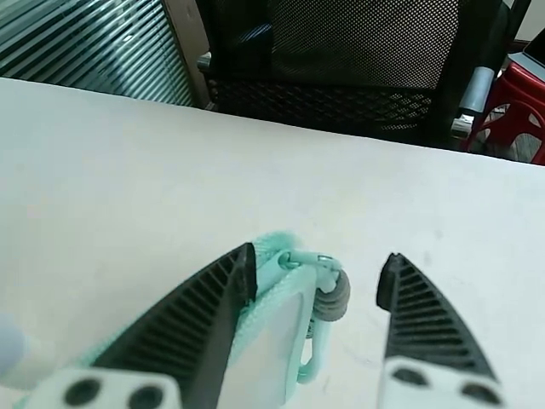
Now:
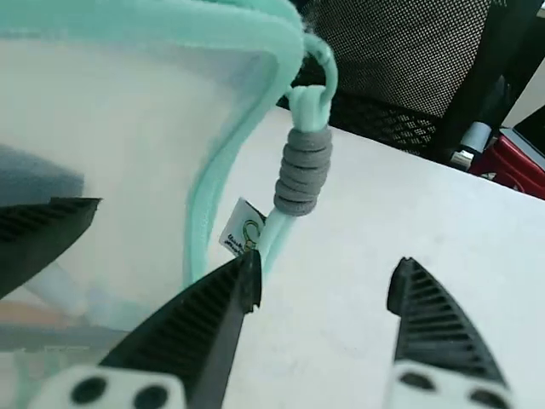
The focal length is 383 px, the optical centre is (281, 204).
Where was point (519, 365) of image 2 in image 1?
[534, 303]
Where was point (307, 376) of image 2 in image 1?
[337, 342]
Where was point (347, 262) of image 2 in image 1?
[364, 228]
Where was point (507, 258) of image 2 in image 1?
[527, 193]
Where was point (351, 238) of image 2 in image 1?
[366, 203]
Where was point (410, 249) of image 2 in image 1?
[425, 203]
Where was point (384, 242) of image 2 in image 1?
[399, 200]
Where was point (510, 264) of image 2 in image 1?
[529, 199]
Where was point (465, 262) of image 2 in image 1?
[482, 205]
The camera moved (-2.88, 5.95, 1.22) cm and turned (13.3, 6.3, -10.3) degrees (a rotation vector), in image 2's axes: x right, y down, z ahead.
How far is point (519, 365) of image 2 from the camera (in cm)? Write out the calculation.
Match in image 1: (534, 303)
Lens distortion: small
With the camera's turn undone = (534, 303) rotated by (-13.3, -6.3, 10.3) degrees = (470, 439)
Parallax in y = 439 - 365 = 74 px
Pixels from centre = 439 - 204 = 235 px
Depth = (focal length * move down - pixels from centre * move ahead) / parallax = (383 * 5.95 - 235 * 1.22) / 74 = (2278.85 - 286.7) / 74 = 1992.15 / 74 = 26.9 cm
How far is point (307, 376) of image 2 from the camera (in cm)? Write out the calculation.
Match in image 1: (337, 342)
Lens distortion: small
With the camera's turn undone = (337, 342) rotated by (-13.3, -6.3, 10.3) degrees = (262, 457)
Parallax in y = 457 - 376 = 81 px
Pixels from centre = 457 - 204 = 253 px
Depth = (focal length * move down - pixels from centre * move ahead) / parallax = (383 * 5.95 - 253 * 1.22) / 81 = (2278.85 - 308.66) / 81 = 1970.19 / 81 = 24.3 cm
